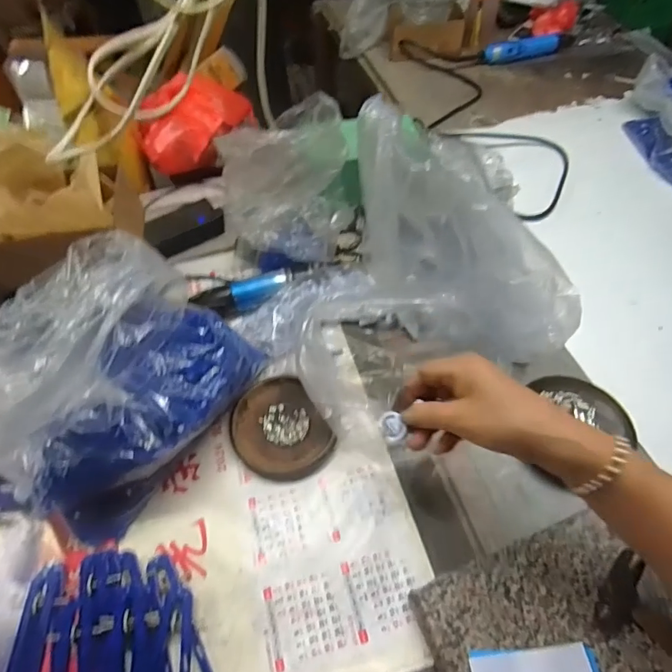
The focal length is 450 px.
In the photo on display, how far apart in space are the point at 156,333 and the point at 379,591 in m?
0.30

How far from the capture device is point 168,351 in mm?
431

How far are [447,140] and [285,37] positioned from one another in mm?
1792

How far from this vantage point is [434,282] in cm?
52.9

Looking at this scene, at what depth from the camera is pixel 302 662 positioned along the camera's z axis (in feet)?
1.20

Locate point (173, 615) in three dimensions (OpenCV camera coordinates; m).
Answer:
(-0.136, 0.235, 0.380)

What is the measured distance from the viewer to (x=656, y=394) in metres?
0.56

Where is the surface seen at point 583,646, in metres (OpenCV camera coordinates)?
(0.187, 0.235, 0.343)

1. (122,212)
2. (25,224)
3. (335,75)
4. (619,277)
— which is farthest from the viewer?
(335,75)

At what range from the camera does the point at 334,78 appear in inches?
54.77

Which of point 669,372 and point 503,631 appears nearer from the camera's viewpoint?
point 503,631

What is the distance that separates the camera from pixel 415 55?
0.98m

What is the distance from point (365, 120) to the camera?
0.39 metres

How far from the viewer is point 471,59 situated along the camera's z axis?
3.259ft

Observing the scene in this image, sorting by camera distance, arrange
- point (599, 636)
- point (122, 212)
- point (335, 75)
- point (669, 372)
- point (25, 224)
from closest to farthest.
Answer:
point (599, 636), point (25, 224), point (122, 212), point (669, 372), point (335, 75)

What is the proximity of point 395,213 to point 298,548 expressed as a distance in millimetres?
322

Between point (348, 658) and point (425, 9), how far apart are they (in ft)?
3.78

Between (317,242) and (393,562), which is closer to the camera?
(393,562)

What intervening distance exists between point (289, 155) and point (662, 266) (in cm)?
48.6

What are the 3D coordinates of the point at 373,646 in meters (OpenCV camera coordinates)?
(0.031, 0.255, 0.372)

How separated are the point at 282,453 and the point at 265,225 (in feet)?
0.86

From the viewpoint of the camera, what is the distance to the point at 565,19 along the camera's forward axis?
976 millimetres

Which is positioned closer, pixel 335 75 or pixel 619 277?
pixel 619 277
